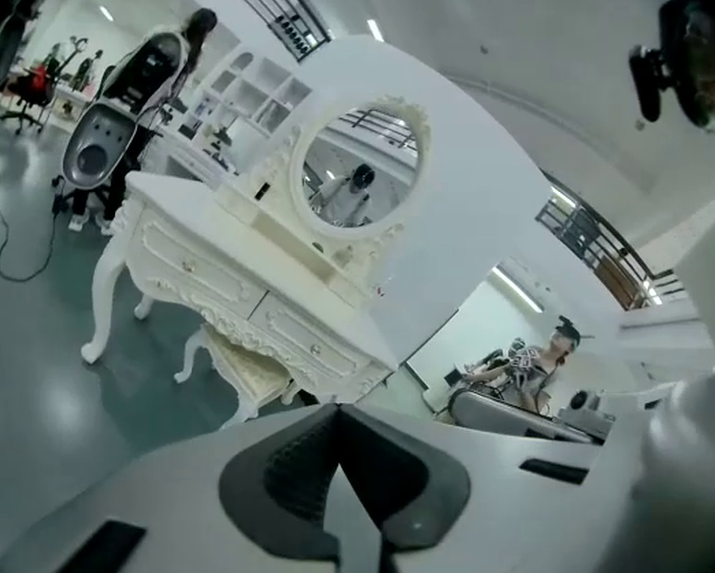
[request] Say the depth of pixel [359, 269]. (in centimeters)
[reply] 94.3 centimeters.
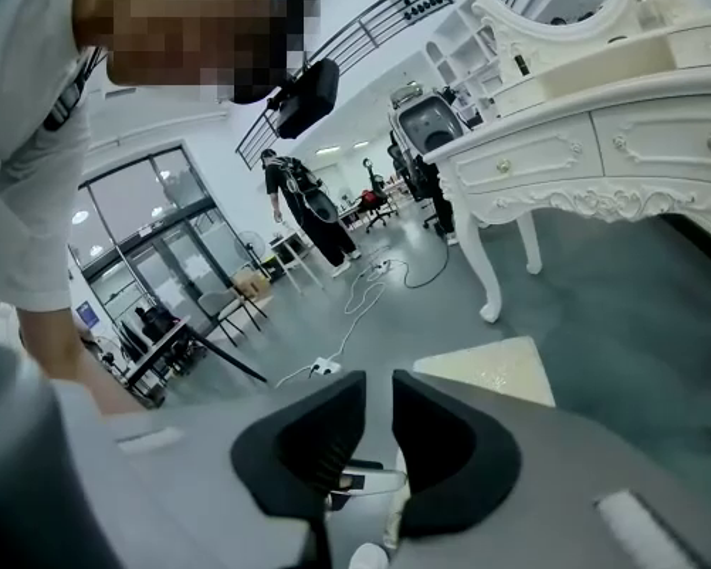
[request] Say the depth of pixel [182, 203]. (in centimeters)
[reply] 424.1 centimeters.
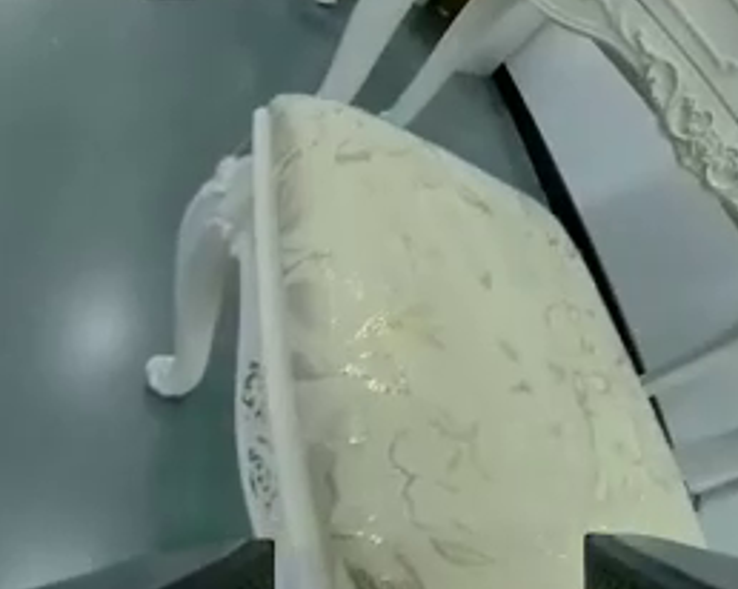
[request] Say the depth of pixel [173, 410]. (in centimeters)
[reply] 49.8 centimeters.
